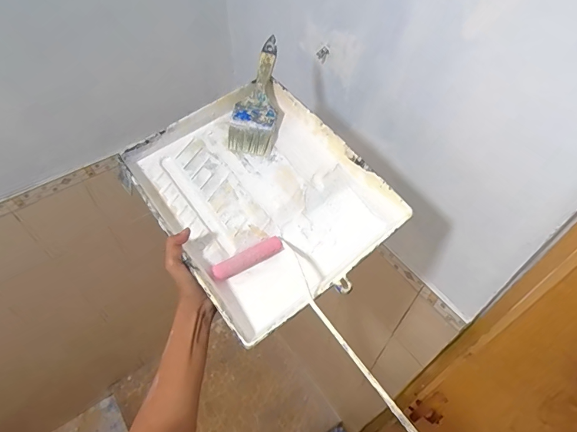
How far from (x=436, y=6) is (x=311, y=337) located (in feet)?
6.053

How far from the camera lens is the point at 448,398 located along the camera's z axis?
43.01 inches

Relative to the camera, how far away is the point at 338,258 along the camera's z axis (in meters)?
0.588

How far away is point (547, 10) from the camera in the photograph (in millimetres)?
478

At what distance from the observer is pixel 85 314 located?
4.190ft

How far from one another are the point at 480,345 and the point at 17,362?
1329 millimetres

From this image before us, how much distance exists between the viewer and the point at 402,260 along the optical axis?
0.938m

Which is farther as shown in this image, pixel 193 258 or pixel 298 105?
pixel 298 105

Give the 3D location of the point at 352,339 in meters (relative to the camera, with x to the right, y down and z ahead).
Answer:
(0.224, 0.434, 1.387)

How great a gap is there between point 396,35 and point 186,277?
1.747 ft

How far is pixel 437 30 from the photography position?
603mm

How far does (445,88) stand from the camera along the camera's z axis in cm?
64.2

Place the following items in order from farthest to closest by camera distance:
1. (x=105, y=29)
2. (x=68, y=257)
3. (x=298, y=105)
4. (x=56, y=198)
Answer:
(x=68, y=257), (x=56, y=198), (x=298, y=105), (x=105, y=29)

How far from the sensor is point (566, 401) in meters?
0.717

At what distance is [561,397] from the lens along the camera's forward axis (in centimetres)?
72.0

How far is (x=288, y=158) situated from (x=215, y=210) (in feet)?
0.486

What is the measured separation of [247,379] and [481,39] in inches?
78.15

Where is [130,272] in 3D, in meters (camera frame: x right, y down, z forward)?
(-0.552, 0.196, 1.310)

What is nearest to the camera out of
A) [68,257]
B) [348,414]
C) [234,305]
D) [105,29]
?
[105,29]

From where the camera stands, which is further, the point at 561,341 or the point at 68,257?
the point at 68,257

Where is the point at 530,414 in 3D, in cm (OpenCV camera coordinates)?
(48.3, 39.7, 81.7)

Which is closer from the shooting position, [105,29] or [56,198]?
[105,29]

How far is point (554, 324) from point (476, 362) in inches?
10.54
